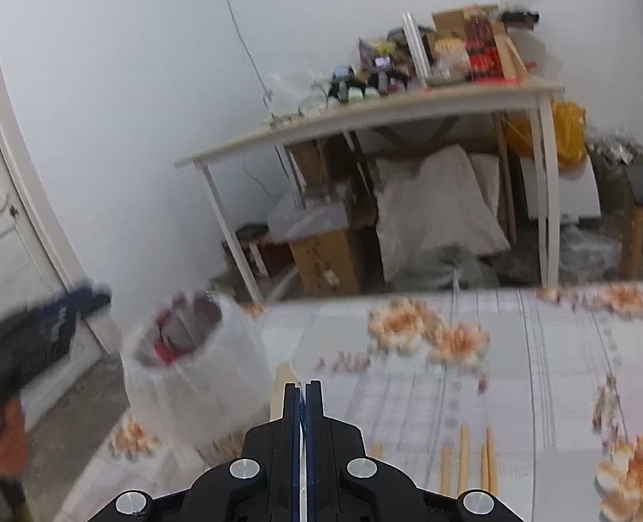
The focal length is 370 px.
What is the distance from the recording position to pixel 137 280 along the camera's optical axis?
156.4 cm

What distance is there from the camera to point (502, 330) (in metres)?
0.401

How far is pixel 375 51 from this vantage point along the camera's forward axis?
1.606 meters

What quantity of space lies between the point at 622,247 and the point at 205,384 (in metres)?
1.469

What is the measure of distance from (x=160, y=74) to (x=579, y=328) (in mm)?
2060

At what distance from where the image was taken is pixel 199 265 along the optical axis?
1.896 metres

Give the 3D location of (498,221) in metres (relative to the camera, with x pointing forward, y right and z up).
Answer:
(1.429, 0.743, 0.180)

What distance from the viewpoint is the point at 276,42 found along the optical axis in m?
2.119

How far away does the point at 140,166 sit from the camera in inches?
62.64

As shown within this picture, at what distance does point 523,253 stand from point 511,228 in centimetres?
13.5

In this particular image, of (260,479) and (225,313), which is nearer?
(260,479)

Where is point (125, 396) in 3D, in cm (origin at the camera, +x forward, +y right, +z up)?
(127.9, -80.3, -53.3)

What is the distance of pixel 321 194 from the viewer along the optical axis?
56.31 inches

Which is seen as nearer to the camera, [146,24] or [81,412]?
[81,412]

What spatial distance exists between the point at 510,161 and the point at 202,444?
1.704 metres

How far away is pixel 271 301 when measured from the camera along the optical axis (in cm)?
155.3

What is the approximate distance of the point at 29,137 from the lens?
109.6 cm

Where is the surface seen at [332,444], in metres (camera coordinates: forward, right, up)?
(0.086, 0.003, -0.047)

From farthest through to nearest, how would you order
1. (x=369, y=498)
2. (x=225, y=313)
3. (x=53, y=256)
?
(x=53, y=256) > (x=225, y=313) > (x=369, y=498)

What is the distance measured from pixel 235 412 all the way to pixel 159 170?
1706 millimetres

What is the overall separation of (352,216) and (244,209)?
1.042m

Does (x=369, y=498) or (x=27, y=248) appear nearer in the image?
(x=369, y=498)

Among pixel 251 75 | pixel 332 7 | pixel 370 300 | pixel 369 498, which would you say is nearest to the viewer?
pixel 369 498
